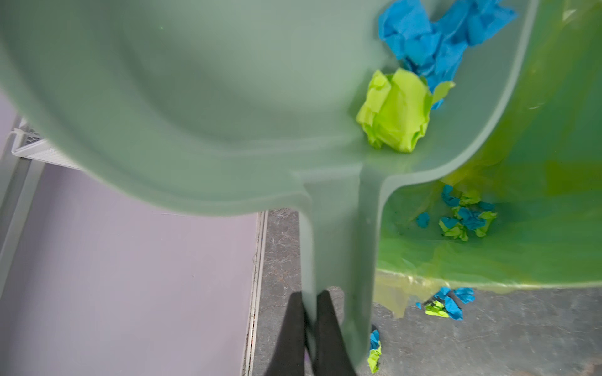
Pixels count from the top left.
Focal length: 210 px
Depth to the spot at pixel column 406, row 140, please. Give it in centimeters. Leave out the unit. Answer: 8.8
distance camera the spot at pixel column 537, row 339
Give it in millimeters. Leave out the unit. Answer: 269
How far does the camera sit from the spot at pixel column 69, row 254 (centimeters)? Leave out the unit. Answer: 28.9
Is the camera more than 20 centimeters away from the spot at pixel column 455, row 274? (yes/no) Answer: No
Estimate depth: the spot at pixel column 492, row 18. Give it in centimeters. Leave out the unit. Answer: 7.7
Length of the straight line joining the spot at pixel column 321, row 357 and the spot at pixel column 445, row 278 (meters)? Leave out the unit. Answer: 0.095
